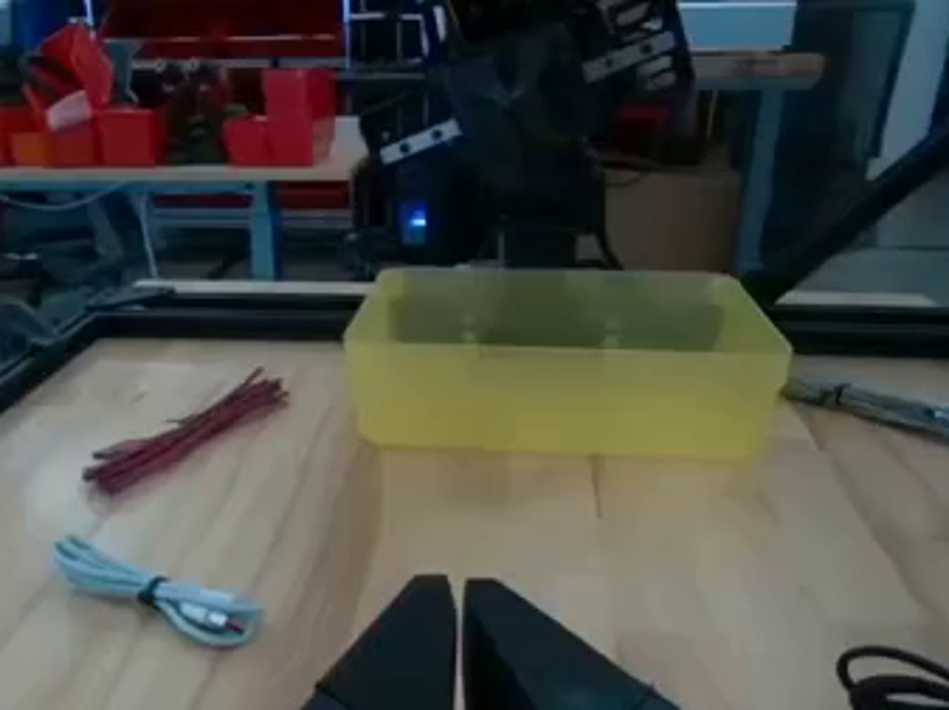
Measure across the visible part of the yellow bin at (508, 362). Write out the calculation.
Real size ~ 24.6 cm
Edge pixels: (347, 356), (786, 368)
Size in pixels = sqrt((786 - 347)**2 + (368 - 356)**2) = 439 px
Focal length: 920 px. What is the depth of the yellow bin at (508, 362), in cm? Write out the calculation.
Depth = focal length * real size / size in pixels = 920 * 24.6 / 439 = 51.6 cm
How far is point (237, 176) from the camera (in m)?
2.141
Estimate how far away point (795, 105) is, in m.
2.157
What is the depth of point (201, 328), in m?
0.762
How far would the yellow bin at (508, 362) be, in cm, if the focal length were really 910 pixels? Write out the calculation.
Depth = focal length * real size / size in pixels = 910 * 24.6 / 439 = 51.0 cm
